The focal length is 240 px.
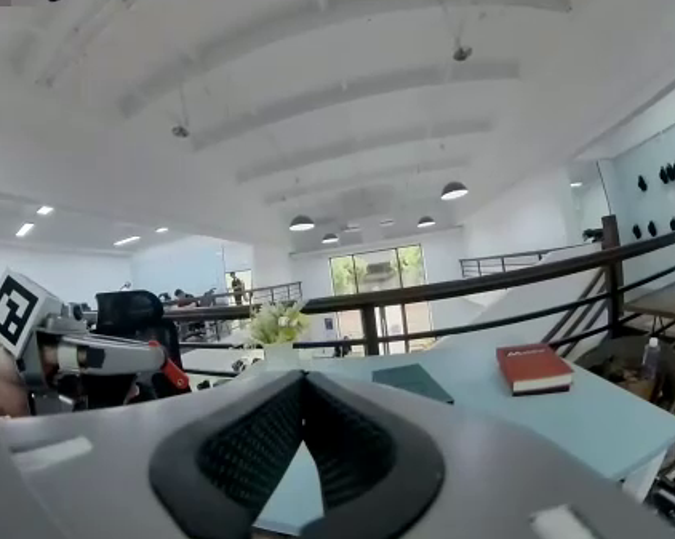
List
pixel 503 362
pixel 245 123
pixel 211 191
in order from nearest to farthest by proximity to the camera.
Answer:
1. pixel 503 362
2. pixel 245 123
3. pixel 211 191

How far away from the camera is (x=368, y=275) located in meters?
7.150

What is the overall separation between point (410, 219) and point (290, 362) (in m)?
7.224

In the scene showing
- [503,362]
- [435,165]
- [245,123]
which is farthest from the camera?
[435,165]

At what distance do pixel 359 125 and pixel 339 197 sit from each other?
2.609 meters

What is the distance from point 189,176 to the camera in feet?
13.628

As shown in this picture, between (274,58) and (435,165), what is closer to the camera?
(274,58)

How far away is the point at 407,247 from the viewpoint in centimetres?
723.2

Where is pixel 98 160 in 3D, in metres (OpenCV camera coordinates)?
(-3.734, -1.696, 2.495)

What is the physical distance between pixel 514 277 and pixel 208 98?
3939mm

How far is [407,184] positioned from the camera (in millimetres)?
6405

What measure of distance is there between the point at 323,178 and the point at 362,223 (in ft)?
6.637

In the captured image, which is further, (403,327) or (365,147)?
(403,327)

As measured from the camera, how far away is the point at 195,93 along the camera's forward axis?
8.026ft

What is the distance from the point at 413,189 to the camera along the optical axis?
21.965 feet

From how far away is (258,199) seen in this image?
591.0 centimetres

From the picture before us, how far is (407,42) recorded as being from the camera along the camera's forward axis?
2296 mm

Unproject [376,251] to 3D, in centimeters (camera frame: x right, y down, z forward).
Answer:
(118.3, -52.4, 723.8)

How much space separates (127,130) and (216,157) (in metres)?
1.779

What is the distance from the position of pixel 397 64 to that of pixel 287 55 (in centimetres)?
154.5

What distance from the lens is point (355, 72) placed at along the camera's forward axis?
2.796 metres

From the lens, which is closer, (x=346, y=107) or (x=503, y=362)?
(x=503, y=362)

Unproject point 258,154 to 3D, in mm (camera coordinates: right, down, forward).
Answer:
(-1554, -2314, 4337)
